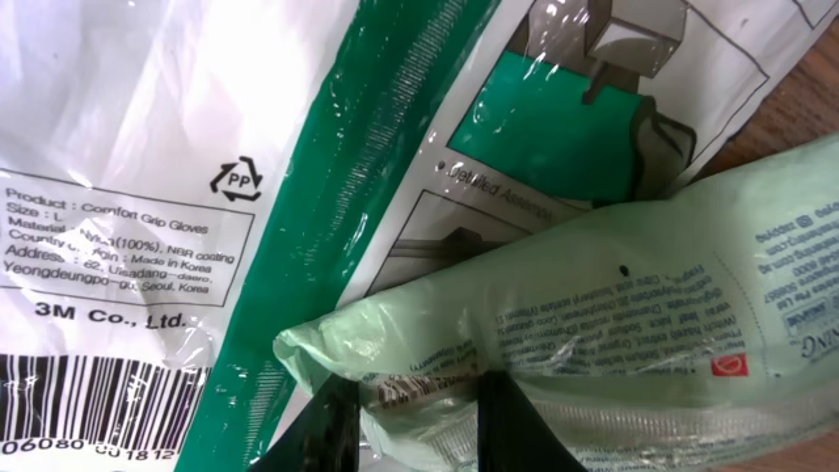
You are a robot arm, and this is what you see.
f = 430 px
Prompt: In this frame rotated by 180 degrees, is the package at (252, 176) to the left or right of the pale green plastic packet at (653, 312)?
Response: right

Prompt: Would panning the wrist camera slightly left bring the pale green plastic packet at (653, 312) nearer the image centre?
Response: no

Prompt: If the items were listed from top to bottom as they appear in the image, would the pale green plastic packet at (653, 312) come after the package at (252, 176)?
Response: yes

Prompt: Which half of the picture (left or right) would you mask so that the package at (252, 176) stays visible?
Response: right

